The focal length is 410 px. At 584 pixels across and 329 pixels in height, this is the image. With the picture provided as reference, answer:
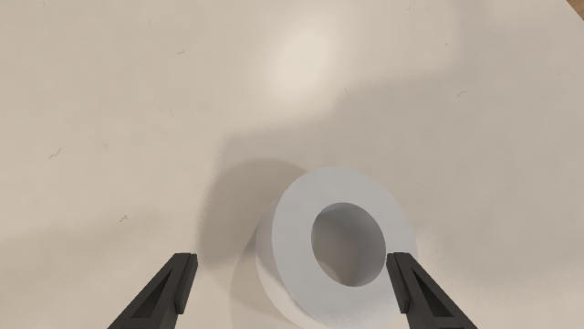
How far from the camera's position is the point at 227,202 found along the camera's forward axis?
16.4 centimetres

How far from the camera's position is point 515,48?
29.2 cm

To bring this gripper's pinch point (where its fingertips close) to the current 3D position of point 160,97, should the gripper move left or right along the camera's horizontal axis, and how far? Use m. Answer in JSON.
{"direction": "left", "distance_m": 0.054}

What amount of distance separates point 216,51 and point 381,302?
5.07 inches

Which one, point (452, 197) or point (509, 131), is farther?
point (509, 131)

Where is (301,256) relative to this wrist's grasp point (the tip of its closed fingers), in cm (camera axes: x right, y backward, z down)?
(0.3, -2.5, 0.5)

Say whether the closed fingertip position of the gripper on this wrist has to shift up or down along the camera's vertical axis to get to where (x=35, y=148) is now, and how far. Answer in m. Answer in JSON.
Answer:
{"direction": "up", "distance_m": 0.033}

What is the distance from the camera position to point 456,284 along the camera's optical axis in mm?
191

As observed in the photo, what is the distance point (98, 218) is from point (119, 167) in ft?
0.067

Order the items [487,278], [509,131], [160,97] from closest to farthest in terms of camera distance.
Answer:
[160,97]
[487,278]
[509,131]

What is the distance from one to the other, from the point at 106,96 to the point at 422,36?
188mm

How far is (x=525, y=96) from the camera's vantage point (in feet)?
0.898

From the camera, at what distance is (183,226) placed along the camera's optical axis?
0.503 ft

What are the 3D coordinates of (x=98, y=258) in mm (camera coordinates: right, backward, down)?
(-65, -138, 31)

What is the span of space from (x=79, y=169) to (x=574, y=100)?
317mm

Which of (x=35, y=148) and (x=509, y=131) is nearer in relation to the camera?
(x=35, y=148)

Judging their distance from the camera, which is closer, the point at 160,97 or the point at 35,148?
the point at 35,148

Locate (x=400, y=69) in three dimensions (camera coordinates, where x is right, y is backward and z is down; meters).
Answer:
(0.061, -0.236, -0.054)

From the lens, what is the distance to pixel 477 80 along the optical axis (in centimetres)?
26.0

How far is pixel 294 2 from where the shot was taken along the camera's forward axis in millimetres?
224

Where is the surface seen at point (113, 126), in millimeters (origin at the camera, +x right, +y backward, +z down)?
(-68, -158, -14)

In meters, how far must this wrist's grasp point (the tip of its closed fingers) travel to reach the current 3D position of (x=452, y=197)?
0.123

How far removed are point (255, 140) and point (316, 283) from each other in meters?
0.068

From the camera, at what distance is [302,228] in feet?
0.493

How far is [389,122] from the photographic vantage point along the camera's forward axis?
216mm

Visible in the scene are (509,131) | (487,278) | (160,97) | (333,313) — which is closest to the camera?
(333,313)
